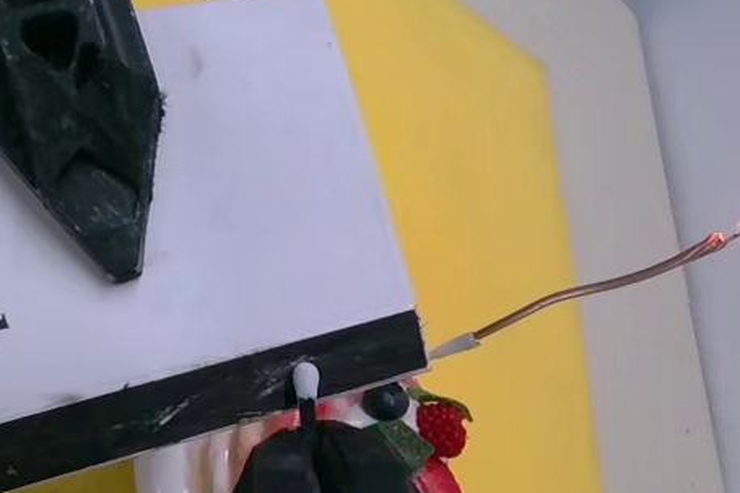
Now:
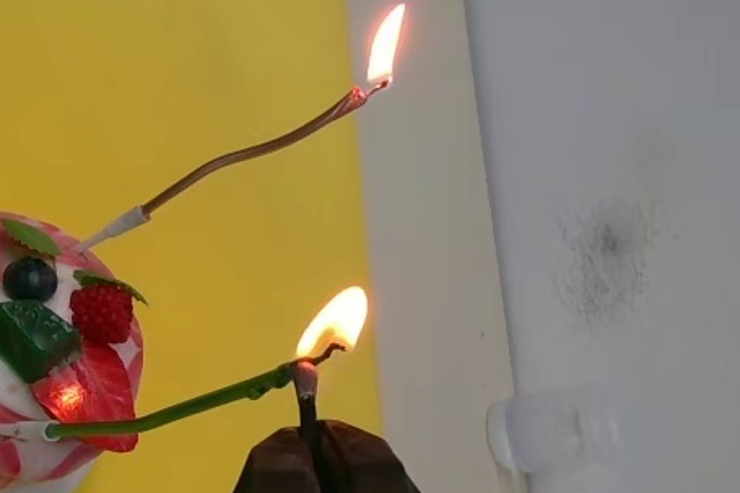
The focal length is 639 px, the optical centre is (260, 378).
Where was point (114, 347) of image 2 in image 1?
[448, 463]
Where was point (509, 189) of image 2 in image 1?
[710, 279]
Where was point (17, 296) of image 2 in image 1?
[380, 415]
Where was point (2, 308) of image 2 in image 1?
[377, 431]
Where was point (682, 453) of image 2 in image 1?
out of view
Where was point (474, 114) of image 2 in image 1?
[667, 204]
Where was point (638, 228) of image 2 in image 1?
out of view
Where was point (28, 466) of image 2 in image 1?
out of view
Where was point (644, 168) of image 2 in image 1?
out of view
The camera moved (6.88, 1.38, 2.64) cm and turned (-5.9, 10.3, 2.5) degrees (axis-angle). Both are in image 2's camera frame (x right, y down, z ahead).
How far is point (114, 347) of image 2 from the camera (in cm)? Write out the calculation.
In image 1: (448, 463)
Lens distortion: small
Corrected for the turn = (448, 463) rotated by (5.9, -10.3, -2.5) degrees = (329, 389)
Parallax in x = 329 - 114 = 215 px
Pixels from centre = 329 - 260 = 69 px
Depth = (focal length * move right - pixels from centre * move ahead) / parallax = (639 * 6.88 - 69 * 2.64) / 215 = (4396.32 - 182.16) / 215 = 4214.16 / 215 = 19.6 cm
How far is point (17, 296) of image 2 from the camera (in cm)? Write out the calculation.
In image 1: (380, 415)
Lens distortion: small
Corrected for the turn = (380, 415) rotated by (5.9, -10.3, -2.5) degrees = (264, 346)
Parallax in x = 264 - 17 = 247 px
Pixels from centre = 264 - 260 = 4 px
Depth = (focal length * move right - pixels from centre * move ahead) / parallax = (639 * 6.88 - 4 * 2.64) / 247 = (4396.32 - 10.56) / 247 = 4385.76 / 247 = 17.8 cm
